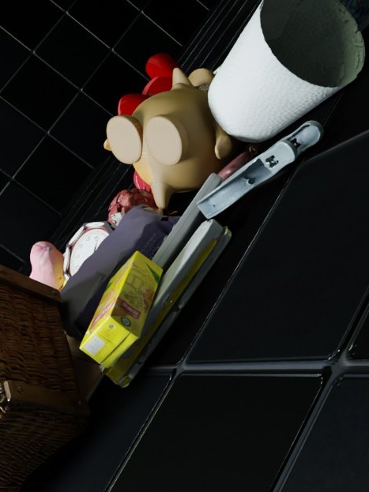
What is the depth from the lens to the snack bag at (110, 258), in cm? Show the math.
Opposite edges: (162, 214), (64, 328)
Real size across the line of sight ≈ 19.2 cm
Size in pixels = √((162 - 64)² + (328 - 214)²) = 150 px
Focal length ≈ 730 px
Distance = focal length × real size / size in pixels = 730 × 19.2 / 150 = 93.4 cm
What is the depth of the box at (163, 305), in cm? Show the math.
Opposite edges: (219, 224), (112, 381)
Real size across the line of sight ≈ 20.9 cm
Size in pixels = √((219 - 112)² + (381 - 224)²) = 190 px
Distance = focal length × real size / size in pixels = 730 × 20.9 / 190 = 80.3 cm
